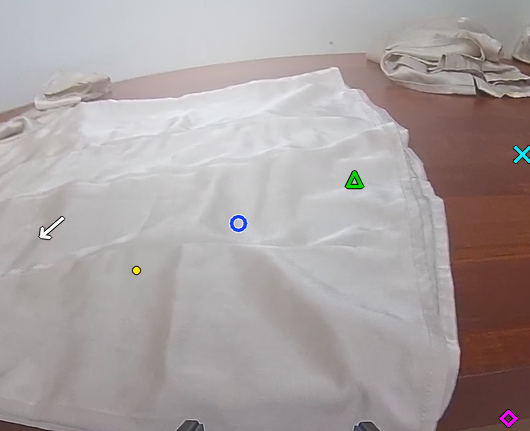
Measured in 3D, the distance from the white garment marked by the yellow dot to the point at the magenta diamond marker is 24.2 cm.
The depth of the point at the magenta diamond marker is 22.5 cm.
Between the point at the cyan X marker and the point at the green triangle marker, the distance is 19.5 cm.
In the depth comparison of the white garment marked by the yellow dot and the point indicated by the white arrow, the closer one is the white garment marked by the yellow dot.
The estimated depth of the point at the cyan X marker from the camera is 42.1 cm.
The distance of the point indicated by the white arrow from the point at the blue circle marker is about 15.5 cm.
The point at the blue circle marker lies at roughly 32.4 cm from the camera.
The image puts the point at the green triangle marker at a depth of 36.9 cm.
